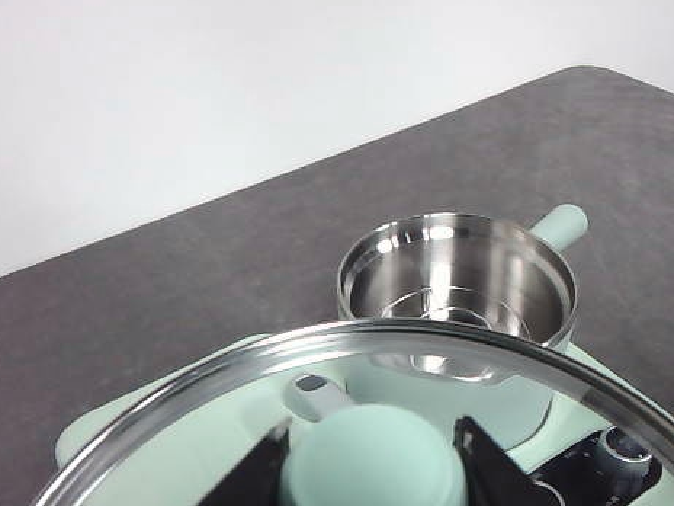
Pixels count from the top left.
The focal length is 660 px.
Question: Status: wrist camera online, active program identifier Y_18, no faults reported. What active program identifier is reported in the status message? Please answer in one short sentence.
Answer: The active program identifier is Y_18.

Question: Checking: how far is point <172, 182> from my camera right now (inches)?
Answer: The distance from the camera to point <172, 182> is 29.5 inches.

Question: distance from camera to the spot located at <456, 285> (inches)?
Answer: The spot located at <456, 285> is at a depth of 19.2 inches.

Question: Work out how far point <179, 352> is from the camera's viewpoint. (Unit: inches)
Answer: The camera's distance to point <179, 352> comes out to 23.1 inches.

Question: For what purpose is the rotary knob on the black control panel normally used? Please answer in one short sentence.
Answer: It is normally turned to adjust the settings of the appliance.

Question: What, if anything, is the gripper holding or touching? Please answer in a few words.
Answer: The knob of a glass lid.

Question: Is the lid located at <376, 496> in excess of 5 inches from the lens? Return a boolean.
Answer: False

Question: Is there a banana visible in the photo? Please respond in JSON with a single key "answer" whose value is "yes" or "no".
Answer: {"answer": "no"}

